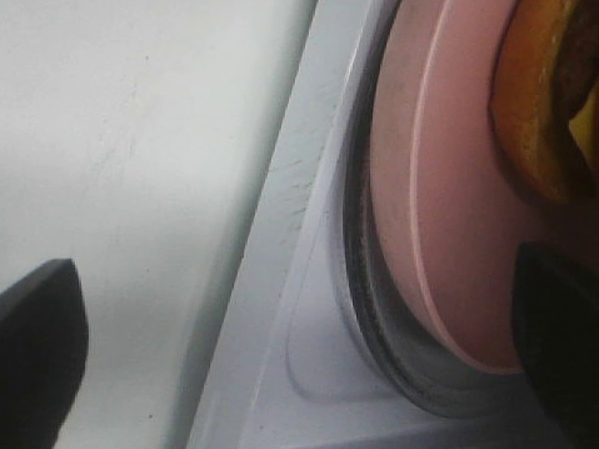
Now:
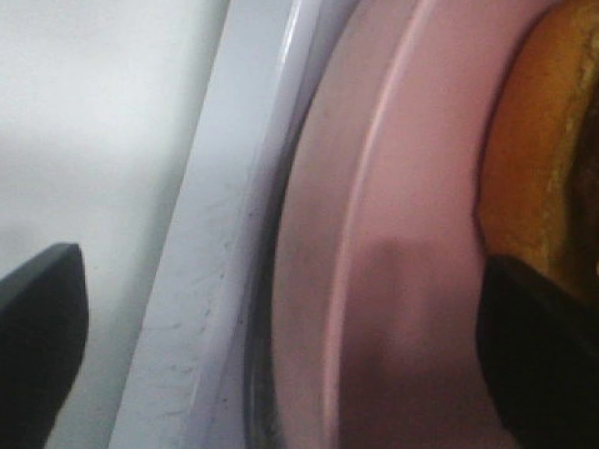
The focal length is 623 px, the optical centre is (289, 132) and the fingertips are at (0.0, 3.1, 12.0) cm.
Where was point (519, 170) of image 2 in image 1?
[520, 70]
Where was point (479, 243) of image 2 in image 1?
[491, 127]
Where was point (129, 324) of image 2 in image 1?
[259, 159]
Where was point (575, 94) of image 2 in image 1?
[558, 19]
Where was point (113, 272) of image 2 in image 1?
[246, 121]
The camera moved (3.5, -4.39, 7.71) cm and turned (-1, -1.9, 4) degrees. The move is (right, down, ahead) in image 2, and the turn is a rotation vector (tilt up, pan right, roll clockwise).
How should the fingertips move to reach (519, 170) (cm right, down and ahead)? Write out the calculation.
Same point in image 1: (520, 70)
Lens distortion: small
With the camera's turn undone = (520, 70) rotated by (1, 1.9, -4) degrees = (539, 41)
Shift in y = 41 - 170 = -129 px
Pixels from centre = 41 - 132 = -91 px
Depth = (focal length * move down - pixels from centre * move ahead) / shift = (623 * (-4.39) - (-91) * 7.71) / (-129) = (-2734.97 - (-701.61)) / (-129) = -2033.36 / (-129) = 15.8 cm
Right of the camera = (x - centre x) * depth / focal length = (519 - 289) * 15.8 / 623 = 5.8 cm
Down from the camera = (y - centre y) * depth / focal length = (170 - 132) * 15.8 / 623 = 1.0 cm
Offset = (right, down, depth) - fingertips = (5.8, 1.0, 15.8) - (0.0, 3.1, 12.0) = (5.8, -2.1, 3.8) cm
Would the fingertips close on that exact spot? no
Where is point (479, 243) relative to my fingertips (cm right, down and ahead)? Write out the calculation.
Same point in image 1: (491, 127)
Lens distortion: small
With the camera's turn undone = (491, 127) rotated by (1, 1.9, -4) degrees = (513, 101)
Shift in y = 101 - 243 = -142 px
Pixels from centre = 101 - 132 = -31 px
Depth = (focal length * move down - pixels from centre * move ahead) / shift = (623 * (-4.39) - (-31) * 7.71) / (-142) = (-2734.97 - (-239.01)) / (-142) = -2495.96 / (-142) = 17.6 cm
Right of the camera = (x - centre x) * depth / focal length = (479 - 289) * 17.6 / 623 = 5.4 cm
Down from the camera = (y - centre y) * depth / focal length = (243 - 132) * 17.6 / 623 = 3.1 cm
Offset = (right, down, depth) - fingertips = (5.4, 3.1, 17.6) - (0.0, 3.1, 12.0) = (5.4, 0.0, 5.6) cm
Would the fingertips close on that exact spot? no
